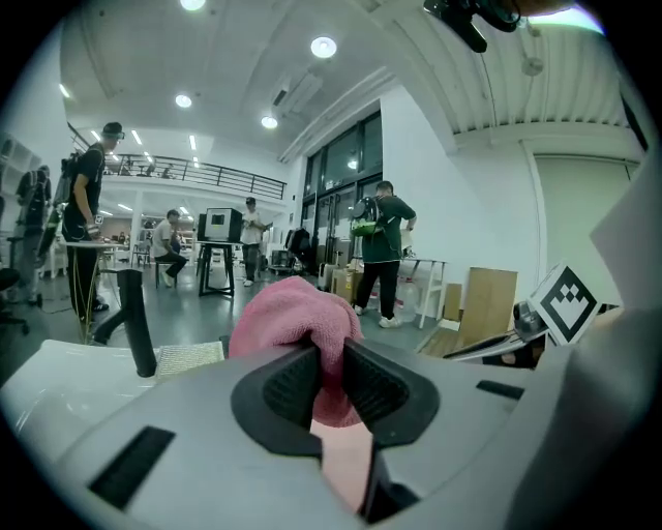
The real-world distance between the spot at pixel (238, 241) and the spot at pixel (391, 343) is approximately 2.3 m.
Out of the spot at pixel (455, 174) and the spot at pixel (264, 138), the one further from the camera is the spot at pixel (264, 138).
The spot at pixel (200, 165) appears at a camera distance of 3.9 m.
